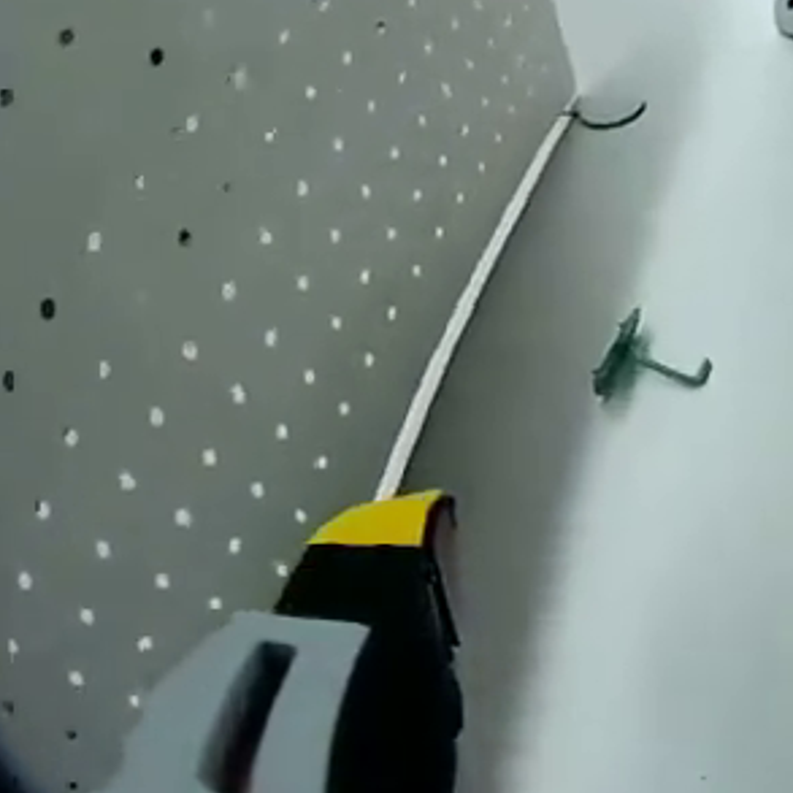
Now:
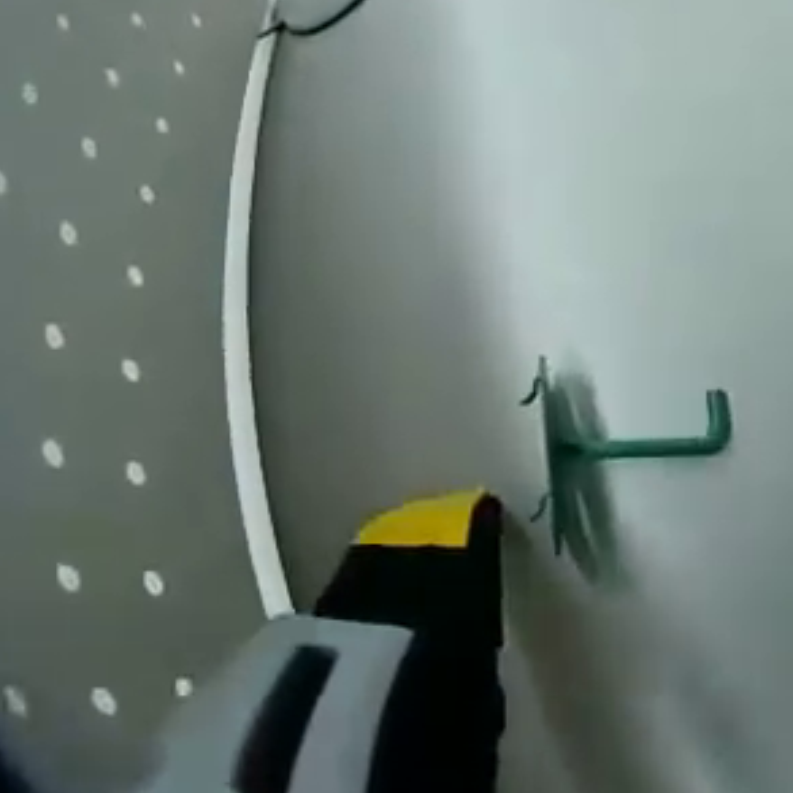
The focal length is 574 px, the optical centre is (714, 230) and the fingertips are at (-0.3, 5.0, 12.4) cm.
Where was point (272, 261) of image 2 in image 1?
[513, 261]
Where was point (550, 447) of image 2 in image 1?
[615, 346]
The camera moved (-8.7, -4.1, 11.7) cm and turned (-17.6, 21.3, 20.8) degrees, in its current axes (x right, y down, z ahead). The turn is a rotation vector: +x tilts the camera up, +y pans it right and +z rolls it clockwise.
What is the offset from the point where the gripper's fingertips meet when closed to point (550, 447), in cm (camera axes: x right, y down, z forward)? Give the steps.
In image 1: (615, 346)
Lens distortion: large, but it has little effect on this depth
Corrected for the turn = (615, 346) rotated by (17.6, -21.3, -20.8) degrees = (401, 246)
Parallax in y = 246 - 447 = -201 px
Pixels from centre = 246 - 230 = 16 px
Depth = (focal length * move down - pixels from centre * move ahead) / parallax = (574 * (-4.1) - 16 * 11.7) / (-201) = (-2353.4 - 187.2) / (-201) = -2540.6 / (-201) = 12.6 cm
Right of the camera ~ -3.9 cm
Down from the camera ~ 5.2 cm
From the fingertips = (right, down, depth) - fingertips = (-3.9, 5.2, 12.6) - (-0.3, 5.0, 12.4) = (-3.6, 0.2, 0.2) cm
If I closed now, would that point be between the fingertips? maybe
